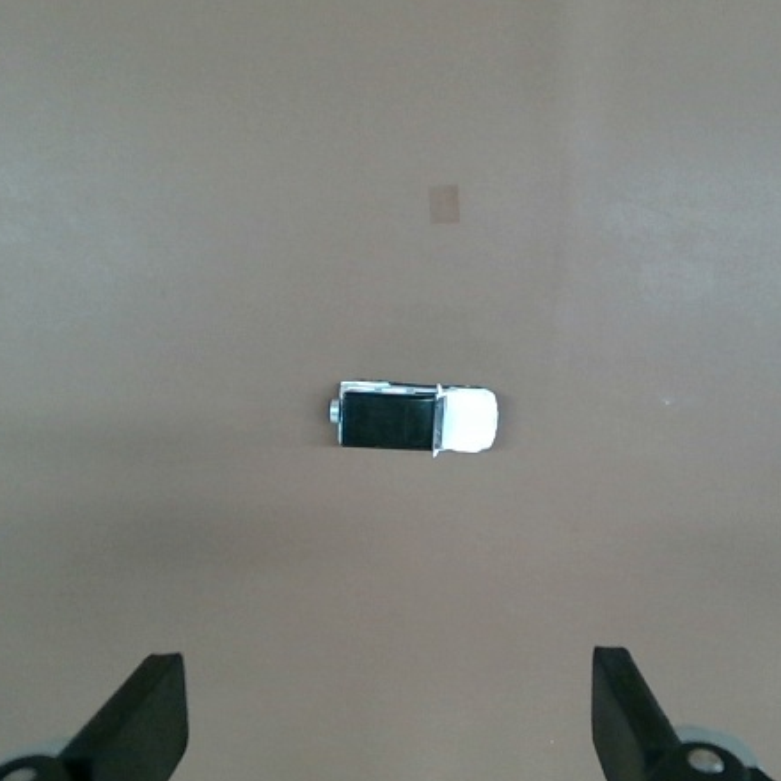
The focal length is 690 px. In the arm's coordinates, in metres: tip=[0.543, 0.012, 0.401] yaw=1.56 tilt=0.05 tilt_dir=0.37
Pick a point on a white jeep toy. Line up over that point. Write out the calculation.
White jeep toy: pixel (414, 418)
Spot straight below the gripper: (414, 421)
Gap right in the image ≈ 0.000 m
Gap up in the image ≈ 0.003 m
Image right, in the arm's axes = (cos(yaw), sin(yaw)) = (cos(1.56), sin(1.56)) = (0.011, 1.000)
Image up, in the arm's axes = (-sin(yaw), cos(yaw)) = (-1.000, 0.011)
Move = gap right × image right + gap up × image up = 0.000 × (0.011, 1.000) + 0.003 × (-1.000, 0.011) = (-0.003, 0.000) m
Goal = tip + move = (0.543, 0.012) + (-0.003, 0.000) = (0.540, 0.012) m
Distance to move = √((-0.003)² + 0.000²) = 0.003 m
Lined up already (within 0.02 m)? 0.003 < 0.02, so yes
